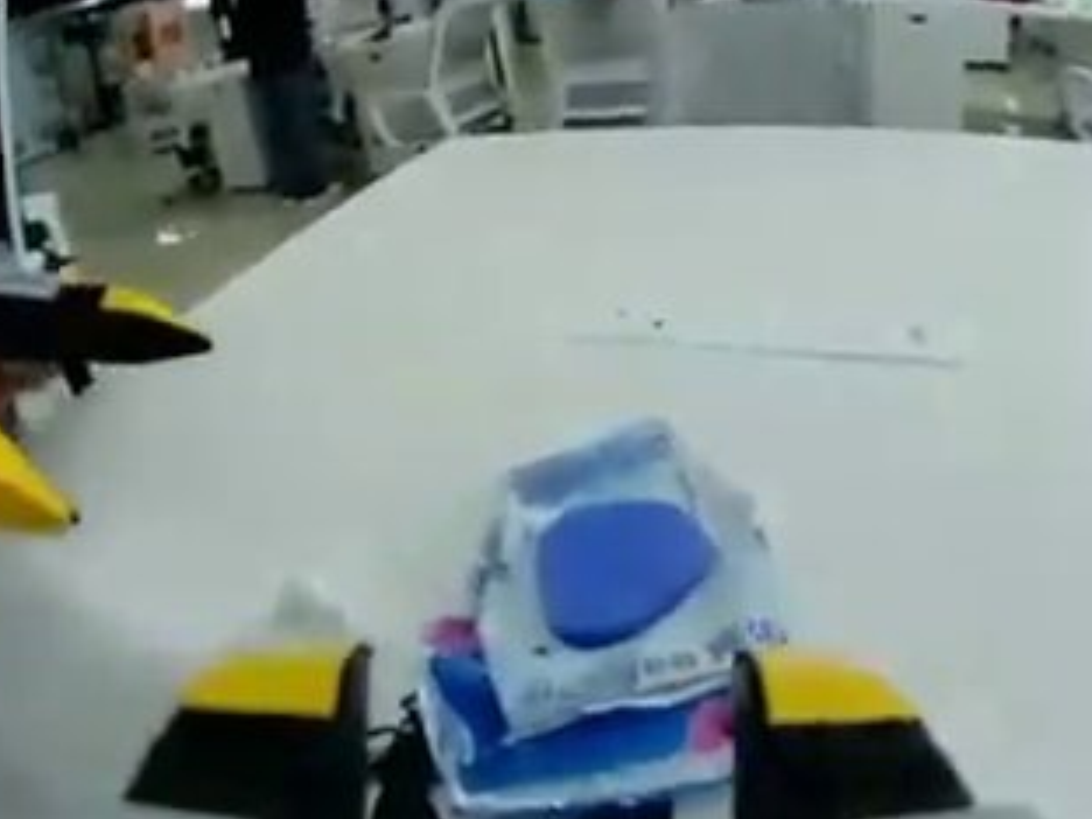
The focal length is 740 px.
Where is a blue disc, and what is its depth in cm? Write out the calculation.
Position in the image: (621, 565)
Opposite edges: (541, 584), (714, 556)
Apparent size = sqrt((714 - 541)^2 + (584 - 556)^2) = 175 px
Real size ≈ 7.3 cm
Distance from the camera = focal length * real size / apparent size = 740 * 7.3 / 175 = 30.9 cm
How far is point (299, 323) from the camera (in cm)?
66.4
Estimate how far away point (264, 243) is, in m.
3.219
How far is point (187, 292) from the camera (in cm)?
287.1
